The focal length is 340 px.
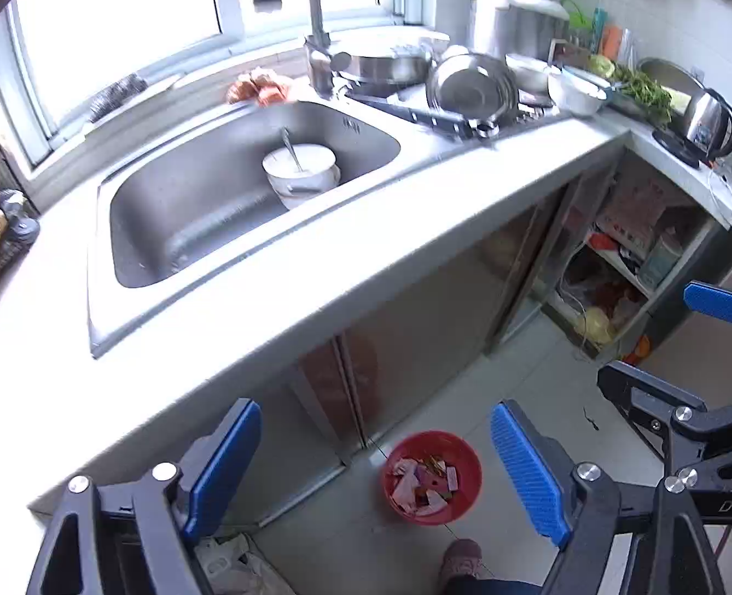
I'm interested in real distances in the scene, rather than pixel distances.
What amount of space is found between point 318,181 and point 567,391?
96.3cm

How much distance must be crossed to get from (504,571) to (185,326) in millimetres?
954

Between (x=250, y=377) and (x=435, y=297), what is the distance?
25.4cm

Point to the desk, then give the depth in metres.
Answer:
(314, 281), 0.247 metres

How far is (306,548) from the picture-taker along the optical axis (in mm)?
685

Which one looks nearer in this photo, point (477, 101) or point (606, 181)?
point (477, 101)

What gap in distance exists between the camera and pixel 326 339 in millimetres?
261

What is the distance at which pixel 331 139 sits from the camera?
0.533m

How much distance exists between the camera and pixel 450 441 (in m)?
0.672

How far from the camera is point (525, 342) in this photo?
1.025 meters

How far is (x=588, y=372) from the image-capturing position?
0.933 meters

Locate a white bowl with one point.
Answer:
[303,172]

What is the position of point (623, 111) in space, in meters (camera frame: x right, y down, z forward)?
(0.607, -0.454, 0.518)

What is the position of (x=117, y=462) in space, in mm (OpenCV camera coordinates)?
(-195, 126, 181)

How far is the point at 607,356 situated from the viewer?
95.3 centimetres

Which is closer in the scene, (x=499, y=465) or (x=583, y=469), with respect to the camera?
(x=583, y=469)

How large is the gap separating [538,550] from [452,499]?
0.334 meters

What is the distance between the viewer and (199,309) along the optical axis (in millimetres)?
237
